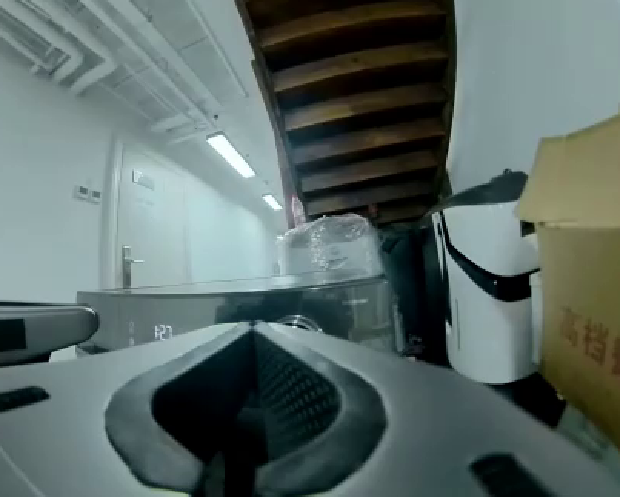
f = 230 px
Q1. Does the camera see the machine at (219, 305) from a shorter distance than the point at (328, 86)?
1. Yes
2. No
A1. 1

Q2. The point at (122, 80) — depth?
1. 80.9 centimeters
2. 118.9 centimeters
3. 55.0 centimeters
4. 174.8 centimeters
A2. 2

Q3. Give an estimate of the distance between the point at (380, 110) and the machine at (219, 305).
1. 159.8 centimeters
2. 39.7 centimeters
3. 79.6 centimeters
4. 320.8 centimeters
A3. 1

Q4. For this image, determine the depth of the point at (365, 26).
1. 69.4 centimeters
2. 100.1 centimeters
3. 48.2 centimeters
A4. 2

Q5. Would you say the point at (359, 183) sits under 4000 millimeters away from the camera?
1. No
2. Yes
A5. 2

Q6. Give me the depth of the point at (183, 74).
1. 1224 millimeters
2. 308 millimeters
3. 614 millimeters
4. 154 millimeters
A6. 1

